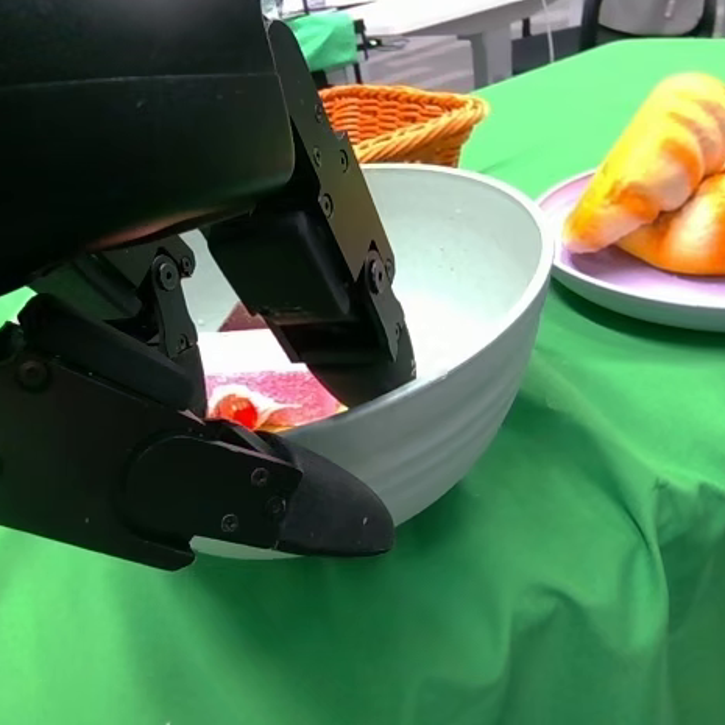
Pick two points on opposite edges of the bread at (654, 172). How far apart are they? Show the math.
Actual size ≈ 4.5 cm
Endpoints: (614, 144), (688, 196)
Size in the image = √((688 - 614)² + (196 - 144)²) = 90 px
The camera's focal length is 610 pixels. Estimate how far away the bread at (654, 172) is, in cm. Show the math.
Depth = focal length × actual size / size in the image = 610 × 4.5 / 90 = 30.5 cm
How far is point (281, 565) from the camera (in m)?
0.229
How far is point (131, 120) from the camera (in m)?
0.065
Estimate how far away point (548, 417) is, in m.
0.254
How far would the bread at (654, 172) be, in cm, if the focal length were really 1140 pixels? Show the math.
Depth = focal length × actual size / size in the image = 1140 × 4.5 / 90 = 57.0 cm
